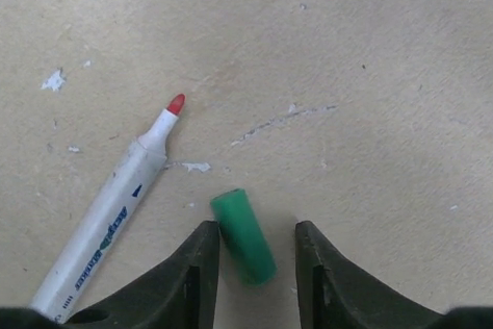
If the green cap at (238, 225) were packed so it is in the same image column as the white pen at (104, 222), would that mean pushing it right?
no

If a pointer moved straight across the picture from right to left, would it pass the white pen at (104, 222) before the green cap at (238, 225)?
no

